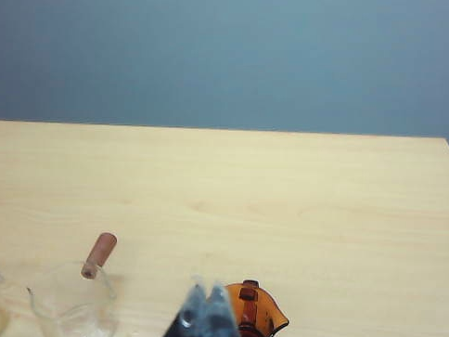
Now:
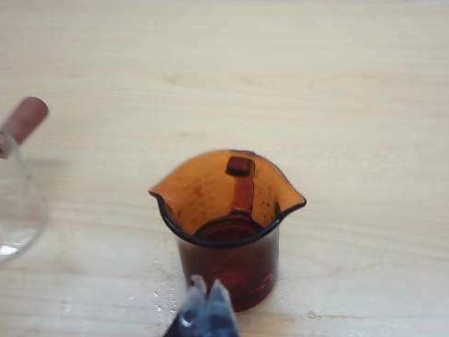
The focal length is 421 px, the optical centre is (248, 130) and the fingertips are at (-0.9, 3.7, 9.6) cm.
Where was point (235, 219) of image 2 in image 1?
[244, 327]
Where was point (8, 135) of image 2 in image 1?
[96, 263]
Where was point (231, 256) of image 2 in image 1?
out of view
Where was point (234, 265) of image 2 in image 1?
out of view
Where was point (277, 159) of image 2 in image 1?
[274, 278]
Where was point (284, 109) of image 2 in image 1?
[278, 235]
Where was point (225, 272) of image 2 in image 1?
out of view
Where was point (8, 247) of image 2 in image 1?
out of view
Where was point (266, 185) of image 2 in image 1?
[265, 308]
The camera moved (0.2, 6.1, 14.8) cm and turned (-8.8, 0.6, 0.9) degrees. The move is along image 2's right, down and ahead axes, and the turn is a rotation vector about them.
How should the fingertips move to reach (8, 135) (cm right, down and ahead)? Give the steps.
Same point in image 1: (96, 263)
Lens distortion: small
Without the rotation = (96, 263) rotated by (8.8, -0.6, -0.9) degrees = (98, 197)
Shift in x = 98 - 8 = 90 px
Pixels from centre = 98 - 248 = -150 px
Depth = (focal length * move right - pixels from centre * move ahead) / shift = (421 * 0.2 - (-150) * 14.8) / 90 = (84.2 - (-2220)) / 90 = 2304.2 / 90 = 25.6 cm
Right of the camera = (x - centre x) * depth / focal length = (8 - 248) * 25.6 / 421 = -14.6 cm
Down from the camera = (y - centre y) * depth / focal length = (135 - 130) * 25.6 / 421 = 0.3 cm
From the fingertips = (right, down, depth) - fingertips = (-14.6, 0.3, 25.6) - (-0.9, 3.7, 9.6) = (-13.7, -3.4, 16.0) cm
Between the fingers? no
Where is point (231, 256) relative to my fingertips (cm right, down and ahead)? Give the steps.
Same point in image 1: out of view, so can't triangulate
Depth by eye ≈ 17.6 cm
Right of the camera = (x - centre x) * depth / focal length = (231 - 248) * 17.6 / 421 = -0.7 cm
Down from the camera = (y - centre y) * depth / focal length = (256 - 130) * 17.6 / 421 = 5.3 cm
From the fingertips = (right, down, depth) - fingertips = (-0.7, 5.3, 17.6) - (-0.9, 3.7, 9.6) = (0.2, 1.6, 8.0) cm
Between the fingers? no
